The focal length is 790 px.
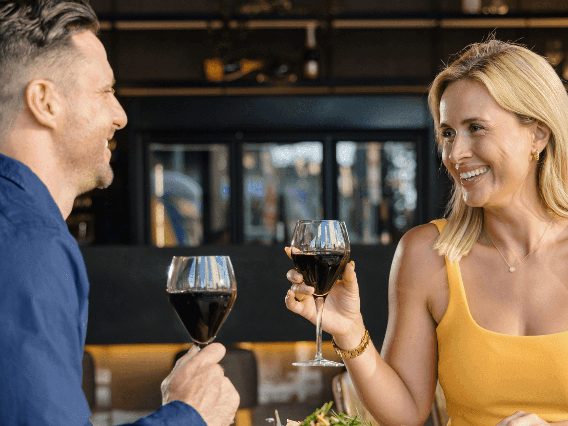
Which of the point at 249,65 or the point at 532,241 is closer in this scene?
the point at 532,241

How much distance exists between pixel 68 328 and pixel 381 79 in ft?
15.6

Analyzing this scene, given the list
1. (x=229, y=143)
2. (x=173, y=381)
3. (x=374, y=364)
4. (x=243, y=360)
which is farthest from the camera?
(x=229, y=143)

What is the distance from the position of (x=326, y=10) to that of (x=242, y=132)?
1.16 m

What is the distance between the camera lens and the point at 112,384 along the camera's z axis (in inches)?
146

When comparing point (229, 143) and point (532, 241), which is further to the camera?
point (229, 143)

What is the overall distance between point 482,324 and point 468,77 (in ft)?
1.57

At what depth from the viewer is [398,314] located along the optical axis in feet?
5.29

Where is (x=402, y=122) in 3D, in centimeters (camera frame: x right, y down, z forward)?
(80, -61, 536)

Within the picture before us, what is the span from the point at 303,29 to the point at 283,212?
5.04 feet

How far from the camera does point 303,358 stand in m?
3.82

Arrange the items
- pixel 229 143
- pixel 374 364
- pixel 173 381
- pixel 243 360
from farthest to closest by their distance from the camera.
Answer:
1. pixel 229 143
2. pixel 243 360
3. pixel 374 364
4. pixel 173 381

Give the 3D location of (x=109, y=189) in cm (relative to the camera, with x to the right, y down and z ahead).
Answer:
(-130, -17, 594)

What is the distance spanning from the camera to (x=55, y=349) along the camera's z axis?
820mm

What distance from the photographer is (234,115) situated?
5.36 metres

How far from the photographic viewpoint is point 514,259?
158cm

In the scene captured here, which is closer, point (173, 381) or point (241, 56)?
point (173, 381)

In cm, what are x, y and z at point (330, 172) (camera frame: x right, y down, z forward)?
(32, -28, 538)

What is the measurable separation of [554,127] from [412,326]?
1.59 ft

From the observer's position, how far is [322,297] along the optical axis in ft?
4.07

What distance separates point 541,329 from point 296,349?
2.40 meters

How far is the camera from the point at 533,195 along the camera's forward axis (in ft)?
5.32

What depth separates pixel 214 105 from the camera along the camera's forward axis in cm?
536
